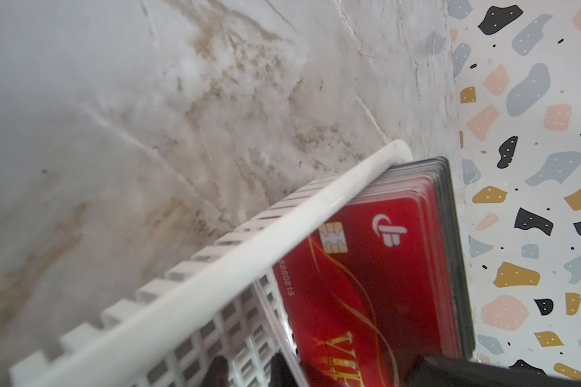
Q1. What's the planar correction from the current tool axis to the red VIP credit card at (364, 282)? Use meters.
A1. 0.038 m right; 0.021 m up.

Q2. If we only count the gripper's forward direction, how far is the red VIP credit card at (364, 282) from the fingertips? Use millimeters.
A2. About 15 mm.

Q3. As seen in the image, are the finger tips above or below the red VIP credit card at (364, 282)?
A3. Below.

